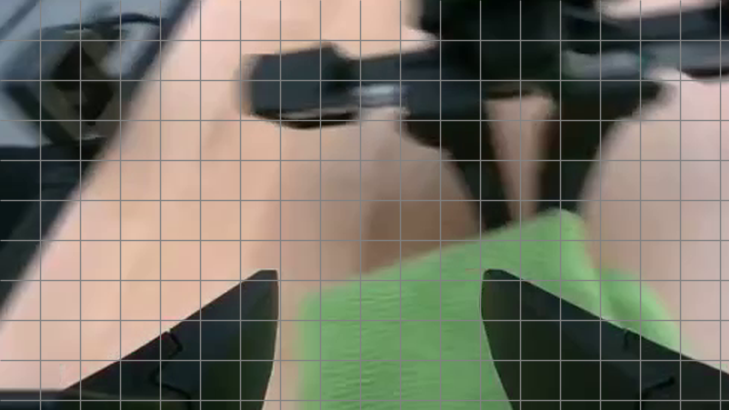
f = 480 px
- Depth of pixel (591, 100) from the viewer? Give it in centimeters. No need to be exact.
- 14 centimeters
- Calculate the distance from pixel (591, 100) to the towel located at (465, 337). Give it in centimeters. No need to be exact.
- 8 centimeters
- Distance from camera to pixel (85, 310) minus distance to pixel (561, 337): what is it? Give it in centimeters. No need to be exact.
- 12 centimeters
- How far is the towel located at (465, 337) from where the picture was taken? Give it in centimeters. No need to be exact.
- 14 centimeters
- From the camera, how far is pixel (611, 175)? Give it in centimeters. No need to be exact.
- 21 centimeters
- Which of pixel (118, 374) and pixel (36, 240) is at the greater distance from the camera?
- Pixel (36, 240)
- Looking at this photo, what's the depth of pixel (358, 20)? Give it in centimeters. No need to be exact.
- 30 centimeters
